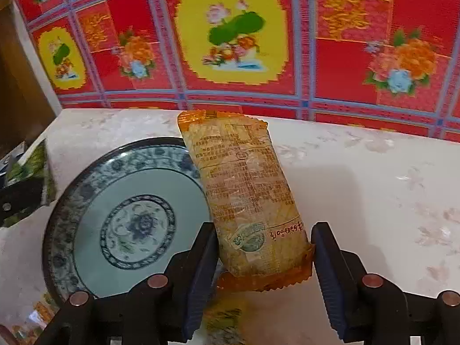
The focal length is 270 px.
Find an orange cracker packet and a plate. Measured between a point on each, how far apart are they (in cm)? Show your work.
Orange cracker packet: pixel (265, 248), depth ~ 10.5 cm
Plate: pixel (134, 208), depth ~ 20.1 cm
Gap in the image plane ~ 10.8 cm
Depth gap = 20.1 - 10.5 = 9.6 cm
Distance = sqrt(gap in the image plane**2 + depth gap**2) = sqrt(10.8**2 + 9.6**2) = 14.4 cm
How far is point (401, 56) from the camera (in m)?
0.210
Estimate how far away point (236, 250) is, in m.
0.106
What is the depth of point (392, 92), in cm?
23.8
